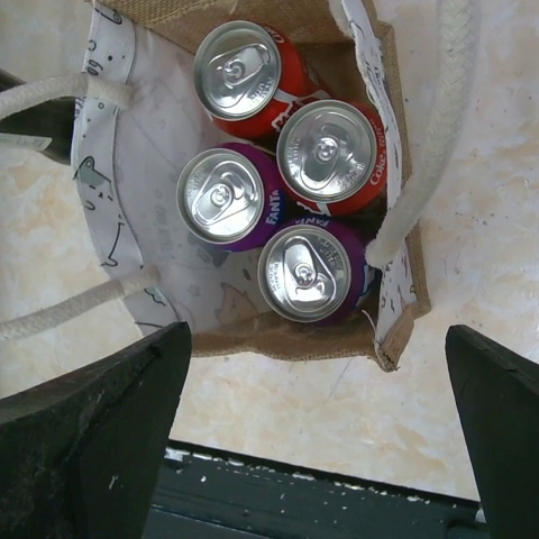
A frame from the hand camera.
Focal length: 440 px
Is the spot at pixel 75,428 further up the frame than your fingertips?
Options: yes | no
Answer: no
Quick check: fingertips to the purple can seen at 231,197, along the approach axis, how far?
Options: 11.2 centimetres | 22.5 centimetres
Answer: 11.2 centimetres
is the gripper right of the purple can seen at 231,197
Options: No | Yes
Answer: Yes
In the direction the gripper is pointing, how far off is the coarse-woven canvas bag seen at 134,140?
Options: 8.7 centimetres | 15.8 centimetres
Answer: 15.8 centimetres
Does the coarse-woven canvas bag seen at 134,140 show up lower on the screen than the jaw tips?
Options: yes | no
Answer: no
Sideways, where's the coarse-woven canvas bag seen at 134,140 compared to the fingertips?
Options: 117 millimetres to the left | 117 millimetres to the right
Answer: 117 millimetres to the left
